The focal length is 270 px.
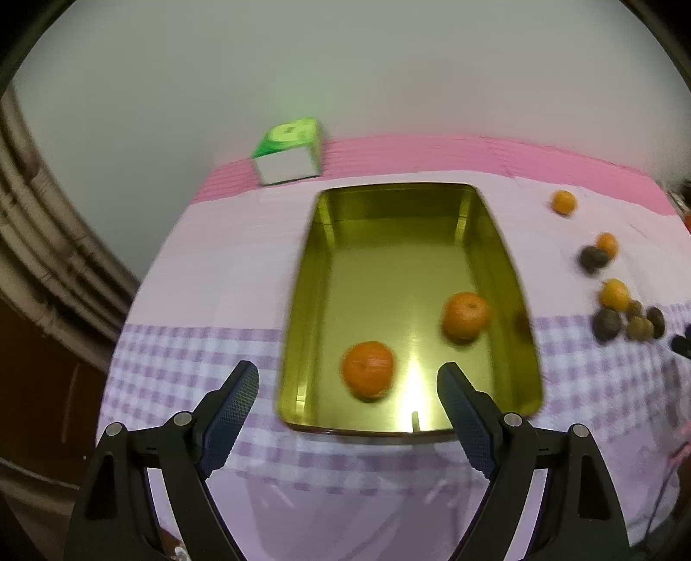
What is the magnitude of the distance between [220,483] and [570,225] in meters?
0.50

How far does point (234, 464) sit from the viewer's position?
173 mm

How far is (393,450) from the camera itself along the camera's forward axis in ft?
0.55

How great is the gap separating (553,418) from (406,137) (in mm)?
482

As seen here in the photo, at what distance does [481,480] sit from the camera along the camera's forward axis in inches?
5.48

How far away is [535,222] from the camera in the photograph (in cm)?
26.9

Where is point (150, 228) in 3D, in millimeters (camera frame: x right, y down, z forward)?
(-604, -199, 642)

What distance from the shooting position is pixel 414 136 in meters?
0.43

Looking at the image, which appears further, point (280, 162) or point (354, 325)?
point (280, 162)

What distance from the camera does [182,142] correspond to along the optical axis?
433 mm

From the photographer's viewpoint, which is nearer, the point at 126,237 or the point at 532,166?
the point at 532,166

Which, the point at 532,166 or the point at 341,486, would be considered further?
the point at 532,166

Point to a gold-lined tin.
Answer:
(311, 276)

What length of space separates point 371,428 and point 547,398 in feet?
0.49

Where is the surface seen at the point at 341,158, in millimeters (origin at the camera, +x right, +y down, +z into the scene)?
(-7, -227, 411)

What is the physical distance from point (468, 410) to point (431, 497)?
0.12 metres

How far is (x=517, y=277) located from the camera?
0.18m

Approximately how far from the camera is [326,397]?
0.648 feet
